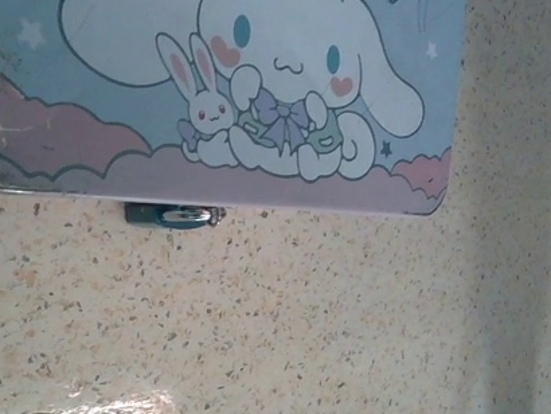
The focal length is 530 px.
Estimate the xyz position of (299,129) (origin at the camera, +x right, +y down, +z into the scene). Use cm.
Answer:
(0.6, -2.2, 15.5)

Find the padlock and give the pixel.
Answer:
(171, 214)

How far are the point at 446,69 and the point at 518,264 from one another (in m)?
0.26

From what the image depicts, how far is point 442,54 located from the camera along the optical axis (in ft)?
0.66

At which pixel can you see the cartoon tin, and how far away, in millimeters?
(191, 49), 130 millimeters

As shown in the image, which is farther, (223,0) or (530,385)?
(530,385)

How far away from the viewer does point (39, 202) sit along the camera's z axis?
0.18m

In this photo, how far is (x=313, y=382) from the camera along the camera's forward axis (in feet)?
0.89

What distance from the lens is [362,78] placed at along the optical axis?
6.78 inches

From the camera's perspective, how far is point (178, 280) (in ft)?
0.71

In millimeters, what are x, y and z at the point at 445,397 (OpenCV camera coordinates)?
(114, 128, 356)

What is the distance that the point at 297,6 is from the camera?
153 mm

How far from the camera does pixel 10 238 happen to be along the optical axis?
0.559ft

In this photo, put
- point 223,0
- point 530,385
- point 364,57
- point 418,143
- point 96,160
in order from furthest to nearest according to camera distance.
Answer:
point 530,385
point 418,143
point 364,57
point 223,0
point 96,160

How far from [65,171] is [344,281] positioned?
0.650ft

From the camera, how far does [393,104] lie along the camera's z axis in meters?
0.18

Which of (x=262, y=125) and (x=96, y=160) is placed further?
(x=262, y=125)

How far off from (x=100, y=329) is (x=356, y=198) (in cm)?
10.8

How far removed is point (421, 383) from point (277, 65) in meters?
0.26
